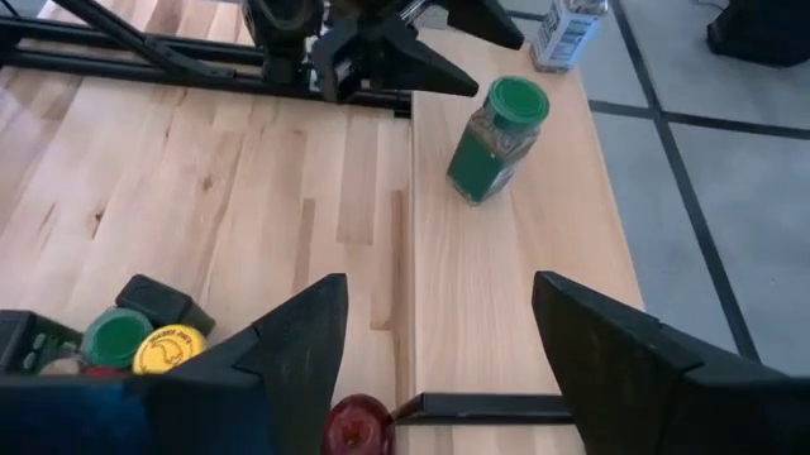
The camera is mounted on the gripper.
Operator: If a zoomed-in crop is centered on the yellow-lidded jar @ [172, 343] and I want it on the green-lidded oregano jar @ [501, 130] instead, which way do I slide the crop, right or left?
Robot: right
Operator: Sliding the green-lidded oregano jar @ [501, 130] straight sideways in the image until it meets the yellow-lidded jar @ [172, 343], which direction would it travel: right or left?
Robot: left
Operator: Looking from the bottom of the picture upward, is the green-lidded oregano jar @ [501, 130] seen later than the yellow-lidded jar @ [172, 343]?
Robot: yes
